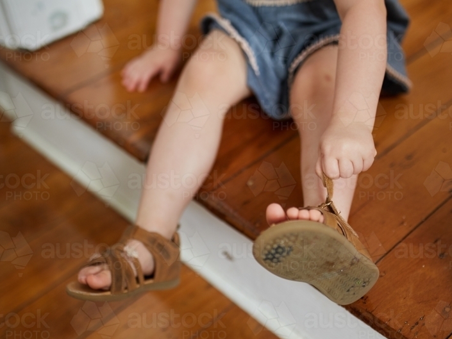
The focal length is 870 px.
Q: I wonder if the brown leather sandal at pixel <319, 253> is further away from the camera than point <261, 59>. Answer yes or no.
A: no
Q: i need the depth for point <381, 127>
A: From the viewpoint of this photo, point <381, 127> is 1213 mm away.
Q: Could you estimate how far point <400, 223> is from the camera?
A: The distance between the lens and point <400, 223> is 1092 mm.
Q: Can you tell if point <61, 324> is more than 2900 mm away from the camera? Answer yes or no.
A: no
